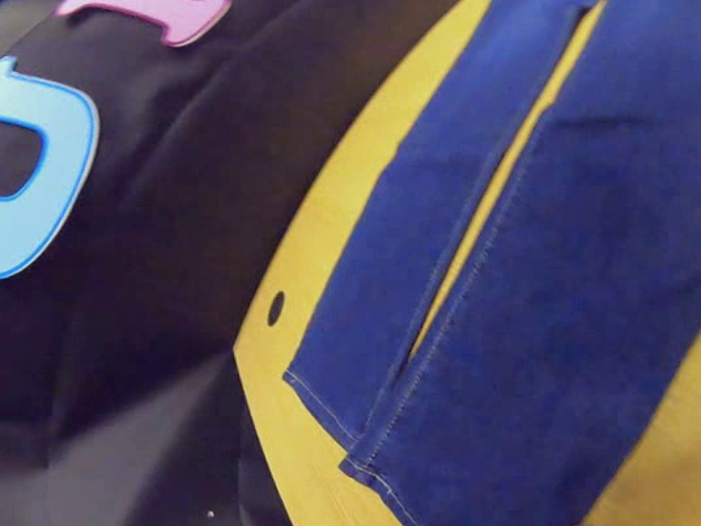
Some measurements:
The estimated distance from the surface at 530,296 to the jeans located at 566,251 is 35 mm.
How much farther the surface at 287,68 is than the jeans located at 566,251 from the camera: 339 mm.
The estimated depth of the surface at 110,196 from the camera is 473 mm.
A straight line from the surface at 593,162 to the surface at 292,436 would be 385 mm long.
